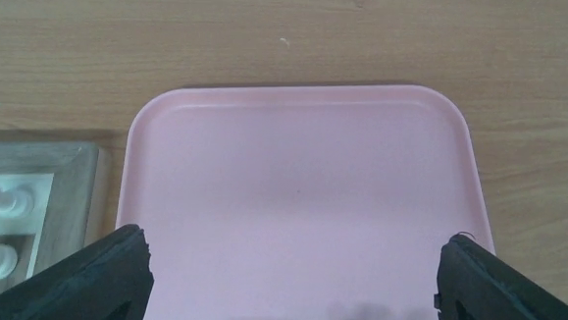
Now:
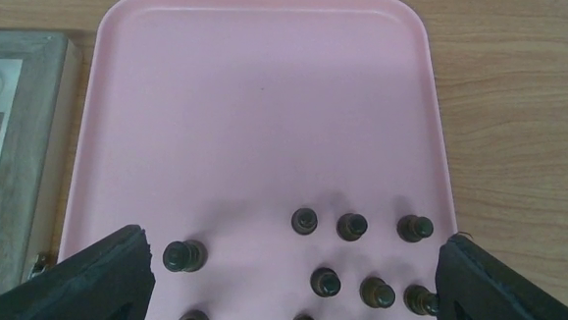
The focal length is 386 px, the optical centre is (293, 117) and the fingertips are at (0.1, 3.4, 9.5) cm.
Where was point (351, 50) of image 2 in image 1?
[389, 146]
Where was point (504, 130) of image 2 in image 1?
[555, 228]
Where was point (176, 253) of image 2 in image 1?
out of view
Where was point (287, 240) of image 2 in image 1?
out of view
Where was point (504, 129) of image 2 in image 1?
[555, 227]
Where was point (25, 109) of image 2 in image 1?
[57, 229]
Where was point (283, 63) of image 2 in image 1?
[318, 163]
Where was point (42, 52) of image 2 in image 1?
[73, 165]
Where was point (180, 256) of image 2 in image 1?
out of view
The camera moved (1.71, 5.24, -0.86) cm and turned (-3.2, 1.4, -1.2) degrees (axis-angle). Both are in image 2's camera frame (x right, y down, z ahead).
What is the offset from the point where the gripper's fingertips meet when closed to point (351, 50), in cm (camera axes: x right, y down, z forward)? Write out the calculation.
Match in image 1: (389, 146)
Lens distortion: small
Without the rotation = (389, 146) rotated by (3.2, -1.4, 1.2) degrees = (378, 126)
Parallax in y = 126 - 50 = 76 px
Pixels from centre = 126 - 117 = 9 px
Depth = (focal length × move down - pixels from centre × move ahead) / parallax = (386 × 5.24 - 9 × (-0.86)) / 76 = (2022.64 - (-7.74)) / 76 = 2030.38 / 76 = 26.7 cm
Right of the camera = (x - centre x) × depth / focal length = (351 - 293) × 26.7 / 386 = 4.0 cm
Down from the camera = (y - centre y) × depth / focal length = (50 - 117) × 26.7 / 386 = -4.6 cm
From the fingertips = (right, down, depth) - fingertips = (4.0, -4.6, 26.7) - (0.1, 3.4, 9.5) = (3.9, -8.0, 17.2) cm
Between the fingers? no
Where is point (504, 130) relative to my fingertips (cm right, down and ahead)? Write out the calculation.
Match in image 1: (555, 228)
Lens distortion: small
Without the rotation = (555, 228) rotated by (3.2, -1.4, 1.2) degrees = (536, 209)
Parallax in y = 209 - 130 = 79 px
Pixels from centre = 209 - 117 = 92 px
Depth = (focal length × move down - pixels from centre × move ahead) / parallax = (386 × 5.24 - 92 × (-0.86)) / 79 = (2022.64 - (-79.12)) / 79 = 2101.76 / 79 = 26.6 cm
Right of the camera ≈ 14.7 cm
Down from the camera ≈ 0.9 cm
From the fingertips = (right, down, depth) - fingertips = (14.7, 0.9, 26.6) - (0.1, 3.4, 9.5) = (14.6, -2.5, 17.1) cm
Between the fingers? no
